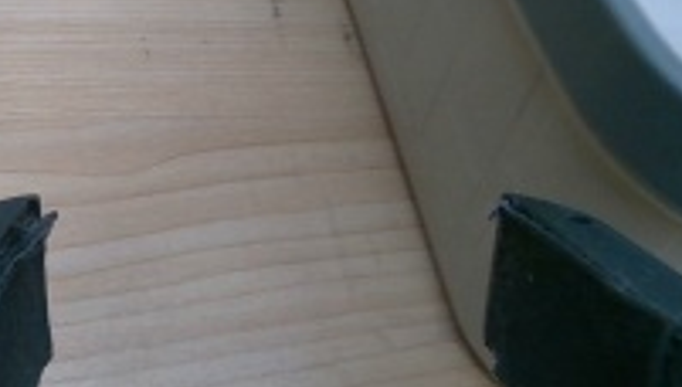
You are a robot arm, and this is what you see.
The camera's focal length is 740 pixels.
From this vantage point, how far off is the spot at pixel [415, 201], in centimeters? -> 20.0
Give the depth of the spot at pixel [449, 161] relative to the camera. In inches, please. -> 7.0
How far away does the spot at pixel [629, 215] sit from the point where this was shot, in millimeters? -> 101
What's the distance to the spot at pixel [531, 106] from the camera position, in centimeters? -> 12.9
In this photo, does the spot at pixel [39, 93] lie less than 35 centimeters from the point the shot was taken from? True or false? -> true
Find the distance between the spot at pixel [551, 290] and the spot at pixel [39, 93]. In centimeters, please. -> 15.1
